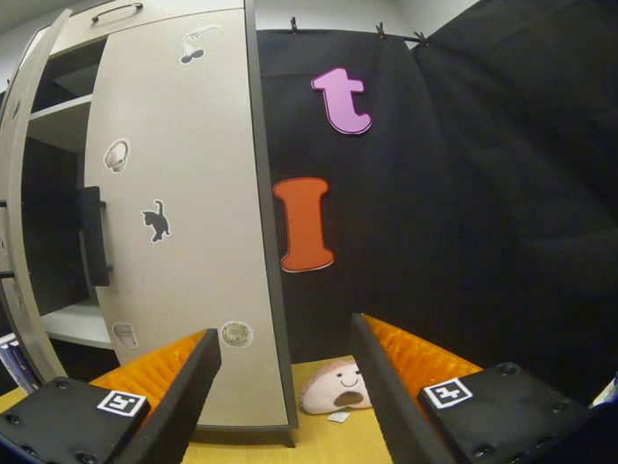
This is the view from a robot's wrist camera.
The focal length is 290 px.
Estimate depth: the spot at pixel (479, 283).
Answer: Roughly 0.825 metres.
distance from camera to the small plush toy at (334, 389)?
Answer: Roughly 0.558 metres.
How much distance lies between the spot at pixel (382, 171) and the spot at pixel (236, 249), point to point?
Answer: Roughly 0.672 metres.
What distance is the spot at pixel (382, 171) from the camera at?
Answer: Roughly 0.869 metres.
